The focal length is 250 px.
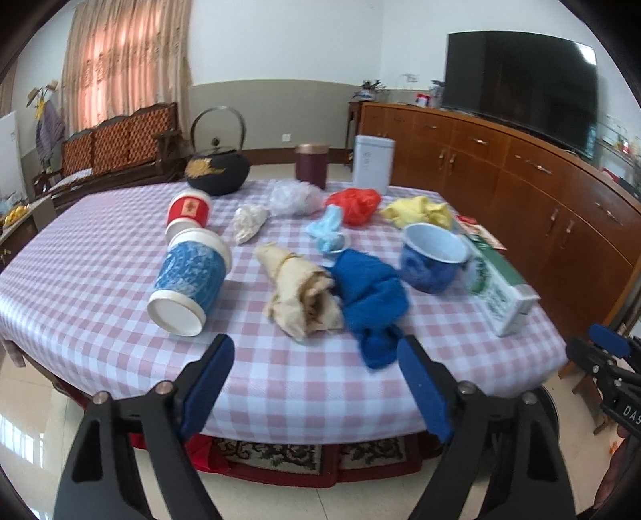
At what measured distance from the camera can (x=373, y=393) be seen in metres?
0.164

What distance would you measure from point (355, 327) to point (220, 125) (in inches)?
104.55

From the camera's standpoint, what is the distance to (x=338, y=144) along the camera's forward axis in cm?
251.2

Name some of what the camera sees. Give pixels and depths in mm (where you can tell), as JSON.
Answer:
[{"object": "black kettle", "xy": [218, 171], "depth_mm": 421}, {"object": "checked table", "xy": [80, 288]}, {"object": "white tin", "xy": [372, 164], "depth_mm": 470}, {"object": "tipped blue paper cup", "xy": [188, 286], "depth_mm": 176}, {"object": "beige crumpled rag", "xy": [301, 294], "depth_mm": 191}, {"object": "blue bowl", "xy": [433, 262], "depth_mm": 227}]

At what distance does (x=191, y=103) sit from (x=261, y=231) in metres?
2.525

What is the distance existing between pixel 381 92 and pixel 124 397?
289.8 cm

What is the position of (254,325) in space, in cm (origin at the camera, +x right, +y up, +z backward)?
(-5.3, -4.8, -21.1)

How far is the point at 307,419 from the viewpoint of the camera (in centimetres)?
15.9

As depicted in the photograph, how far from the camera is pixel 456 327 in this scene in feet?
0.702

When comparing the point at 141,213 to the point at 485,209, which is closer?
the point at 141,213

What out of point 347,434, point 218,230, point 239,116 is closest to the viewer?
point 347,434

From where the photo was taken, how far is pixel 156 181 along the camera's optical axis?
161.9 centimetres

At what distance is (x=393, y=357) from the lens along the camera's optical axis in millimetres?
184

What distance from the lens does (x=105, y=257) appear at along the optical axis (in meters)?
0.283

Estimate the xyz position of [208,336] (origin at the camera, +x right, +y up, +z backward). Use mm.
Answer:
(-93, -56, -197)

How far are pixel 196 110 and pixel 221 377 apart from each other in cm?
275.4

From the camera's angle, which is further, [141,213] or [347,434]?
[141,213]

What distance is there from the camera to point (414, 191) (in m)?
0.558
